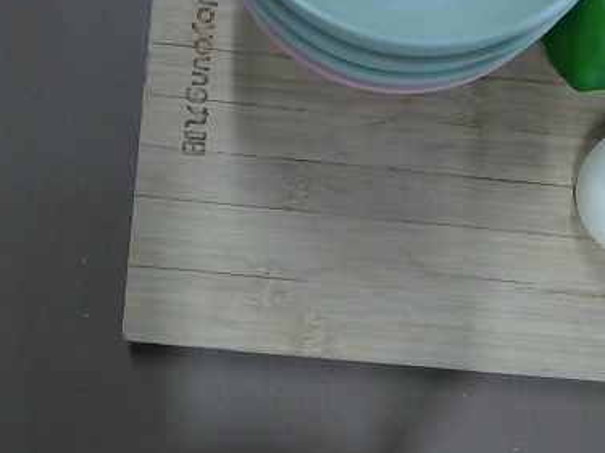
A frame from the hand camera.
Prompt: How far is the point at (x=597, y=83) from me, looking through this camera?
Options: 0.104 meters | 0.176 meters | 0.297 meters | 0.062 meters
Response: 0.297 meters

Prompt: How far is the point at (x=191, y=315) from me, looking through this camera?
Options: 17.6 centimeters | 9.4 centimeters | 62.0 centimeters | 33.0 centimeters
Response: 33.0 centimeters

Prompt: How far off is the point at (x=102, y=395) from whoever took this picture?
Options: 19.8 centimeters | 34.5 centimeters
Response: 34.5 centimeters

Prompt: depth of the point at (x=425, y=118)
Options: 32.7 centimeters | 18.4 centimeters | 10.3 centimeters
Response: 32.7 centimeters

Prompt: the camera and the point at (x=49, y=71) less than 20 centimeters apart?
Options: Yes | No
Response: No

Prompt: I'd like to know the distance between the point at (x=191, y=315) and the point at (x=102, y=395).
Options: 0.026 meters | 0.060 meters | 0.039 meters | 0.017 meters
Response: 0.060 meters

